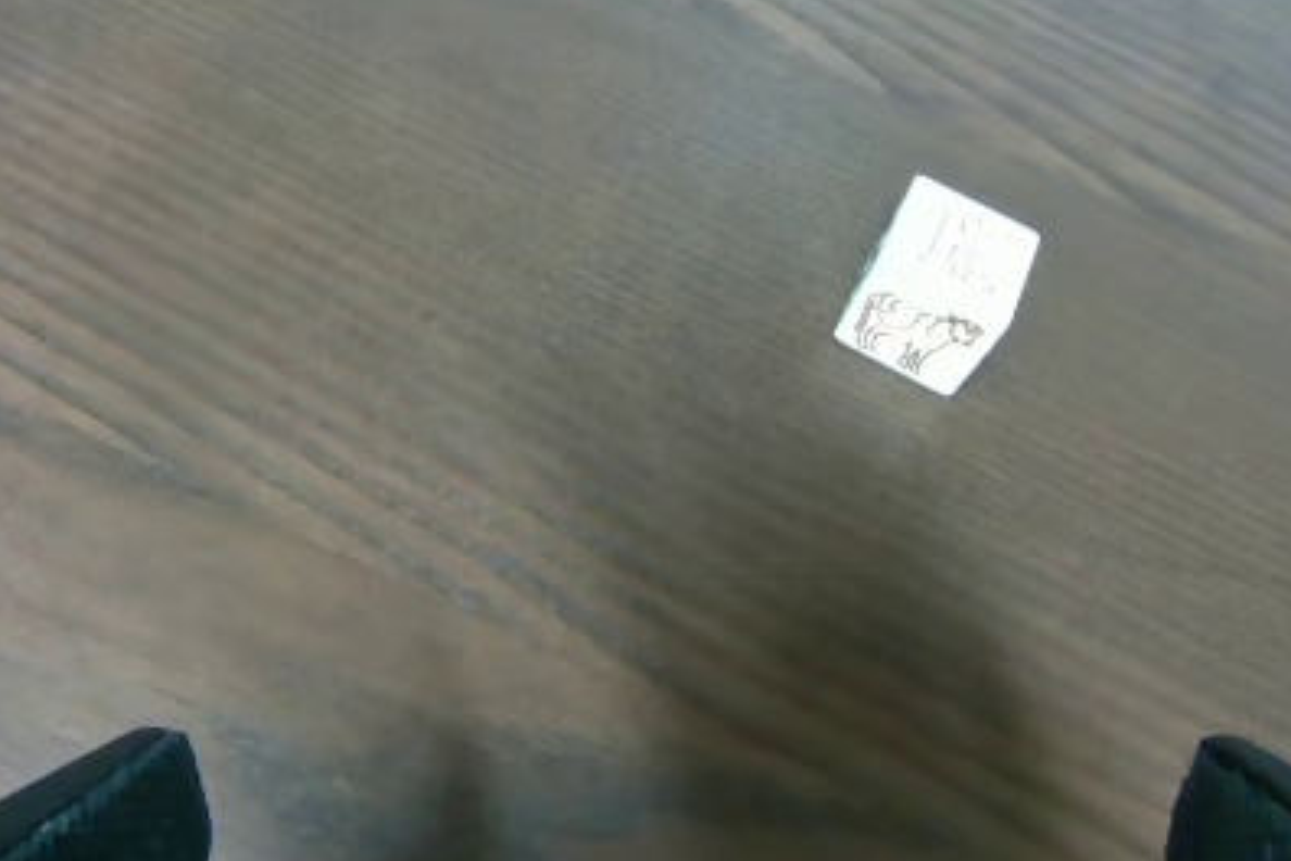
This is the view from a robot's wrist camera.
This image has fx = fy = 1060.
Measured across, the picture block comes to 3 centimeters.
The z-distance from the camera to the picture block is 22 centimeters.
